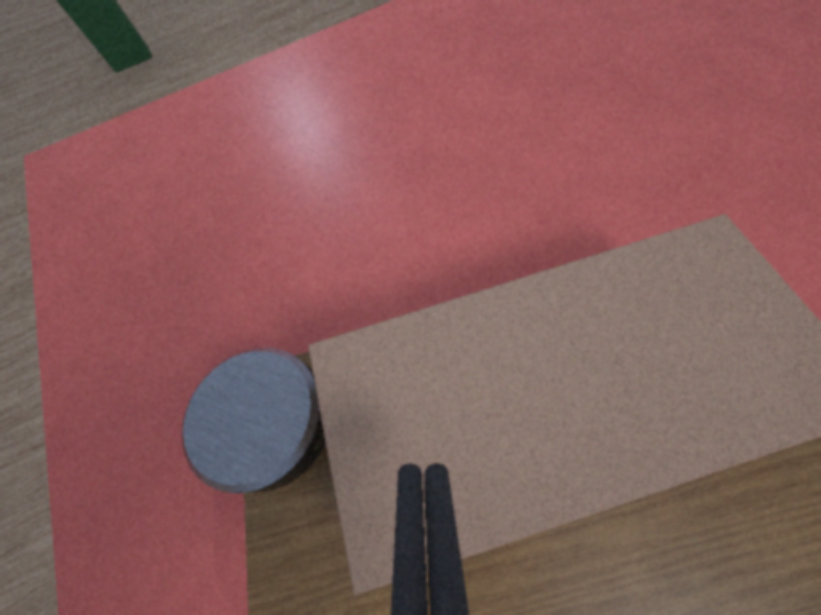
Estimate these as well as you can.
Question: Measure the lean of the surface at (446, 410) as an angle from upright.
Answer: Roughly 90 degrees.

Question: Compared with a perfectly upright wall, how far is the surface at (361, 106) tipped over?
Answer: Roughly 90 degrees.

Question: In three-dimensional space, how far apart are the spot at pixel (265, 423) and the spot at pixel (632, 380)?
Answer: Roughly 19 centimeters.

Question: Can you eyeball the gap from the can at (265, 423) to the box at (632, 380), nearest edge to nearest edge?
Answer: Roughly 1 centimeter.

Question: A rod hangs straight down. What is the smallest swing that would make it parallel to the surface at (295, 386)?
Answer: Roughly 90 degrees.

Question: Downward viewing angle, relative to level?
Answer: Roughly 64 degrees.

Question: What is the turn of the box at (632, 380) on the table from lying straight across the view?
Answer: Roughly 17 degrees.

